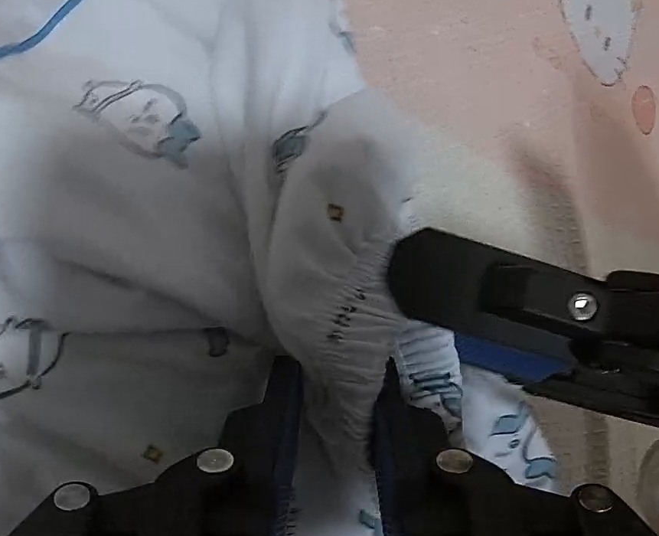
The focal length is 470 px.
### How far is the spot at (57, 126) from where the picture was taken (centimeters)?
The camera is separated from the spot at (57, 126) by 10.7 centimeters.

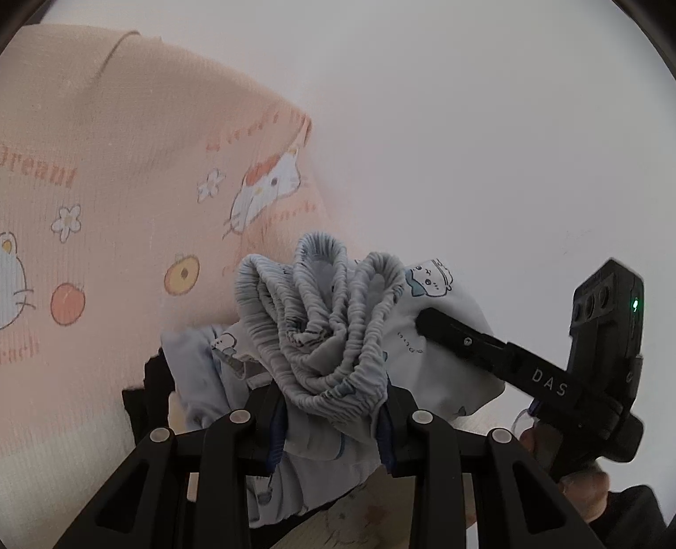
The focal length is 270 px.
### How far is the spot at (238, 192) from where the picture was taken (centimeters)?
The camera is separated from the spot at (238, 192) by 45.3 centimeters.

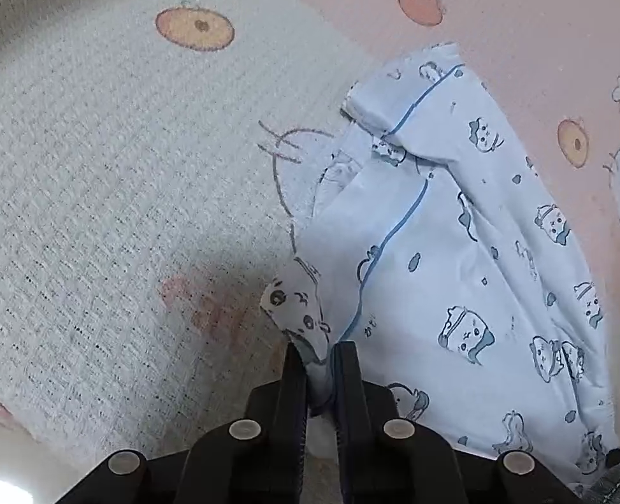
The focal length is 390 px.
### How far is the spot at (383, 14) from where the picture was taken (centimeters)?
The camera is separated from the spot at (383, 14) by 34.6 centimeters.

